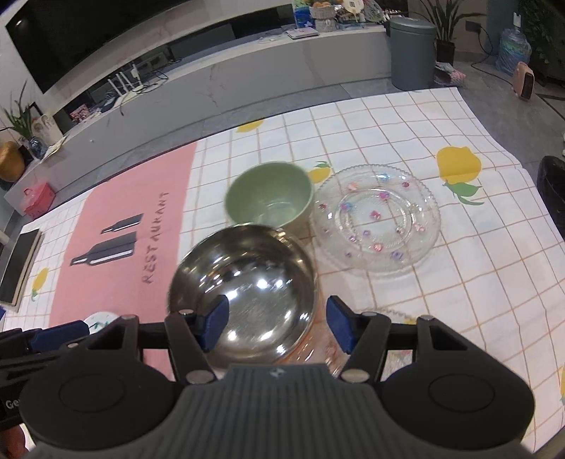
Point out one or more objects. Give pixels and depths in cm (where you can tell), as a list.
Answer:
- steel bowl (244,293)
- green bowl (270,198): 31.7 cm
- pink mat (124,254): 35.6 cm
- glass plate (376,219)

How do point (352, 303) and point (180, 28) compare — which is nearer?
point (352, 303)

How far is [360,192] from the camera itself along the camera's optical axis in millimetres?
316

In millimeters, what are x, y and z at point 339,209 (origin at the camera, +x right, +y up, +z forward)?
(72, 34, 310)

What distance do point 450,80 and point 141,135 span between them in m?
1.851

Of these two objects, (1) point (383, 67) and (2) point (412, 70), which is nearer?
(2) point (412, 70)

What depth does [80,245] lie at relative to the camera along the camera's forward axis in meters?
0.404

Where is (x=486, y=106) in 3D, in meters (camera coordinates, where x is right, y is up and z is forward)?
(1.155, 0.731, 0.988)

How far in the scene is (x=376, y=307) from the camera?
239mm

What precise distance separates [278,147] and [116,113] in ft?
4.503

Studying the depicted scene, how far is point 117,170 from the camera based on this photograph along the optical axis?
135.2 cm

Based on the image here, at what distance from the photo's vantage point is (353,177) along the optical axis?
329mm

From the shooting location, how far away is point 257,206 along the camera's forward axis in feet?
1.038

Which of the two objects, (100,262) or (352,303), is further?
(100,262)

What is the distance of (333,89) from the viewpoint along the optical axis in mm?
1276

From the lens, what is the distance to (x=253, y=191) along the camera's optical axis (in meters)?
0.311

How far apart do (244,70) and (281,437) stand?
147.5 cm

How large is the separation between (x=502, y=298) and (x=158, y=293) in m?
0.404
